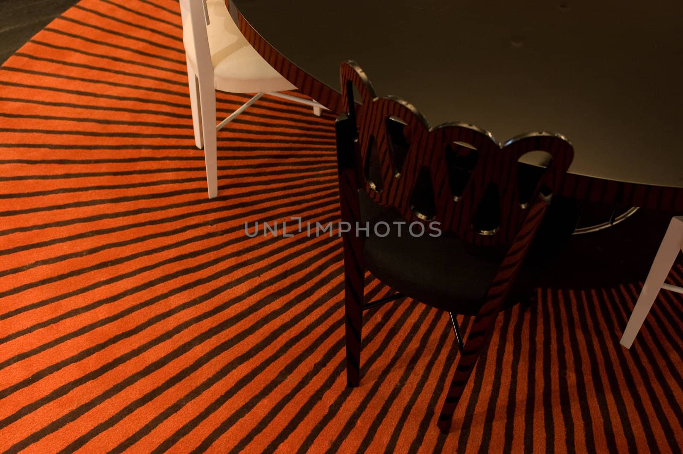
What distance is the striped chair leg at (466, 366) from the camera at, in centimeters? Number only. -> 195
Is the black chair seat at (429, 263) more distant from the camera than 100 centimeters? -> Yes
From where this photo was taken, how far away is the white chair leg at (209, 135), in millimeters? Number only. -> 2586
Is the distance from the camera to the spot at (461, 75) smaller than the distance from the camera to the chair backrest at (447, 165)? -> No
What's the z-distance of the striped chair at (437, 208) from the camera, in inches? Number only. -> 63
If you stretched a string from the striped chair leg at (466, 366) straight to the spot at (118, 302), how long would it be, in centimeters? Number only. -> 108
